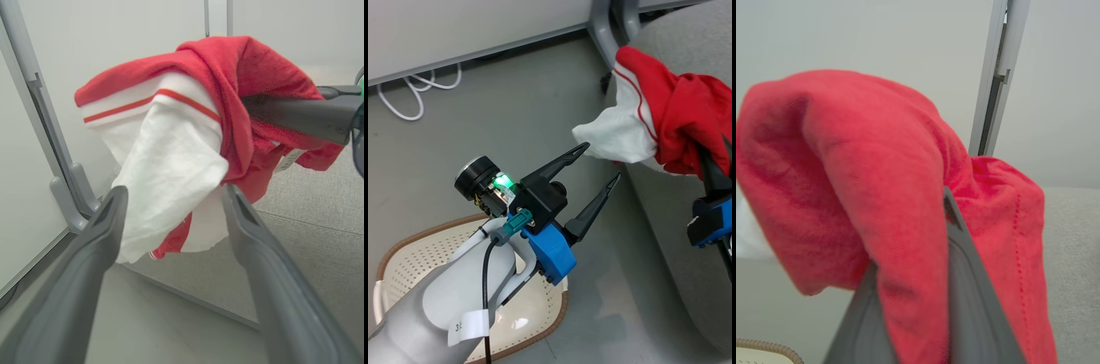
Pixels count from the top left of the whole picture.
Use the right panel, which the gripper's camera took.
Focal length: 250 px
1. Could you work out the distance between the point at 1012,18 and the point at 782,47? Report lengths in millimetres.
About 497 mm apart.
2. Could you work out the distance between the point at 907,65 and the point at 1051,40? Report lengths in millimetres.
About 332 mm apart.
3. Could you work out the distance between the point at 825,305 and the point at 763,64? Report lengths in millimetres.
About 568 mm apart.
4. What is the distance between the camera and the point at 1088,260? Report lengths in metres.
Somewhere near 0.269 m.
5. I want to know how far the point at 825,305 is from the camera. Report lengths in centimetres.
About 59.2 cm from the camera.
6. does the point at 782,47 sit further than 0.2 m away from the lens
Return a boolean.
true
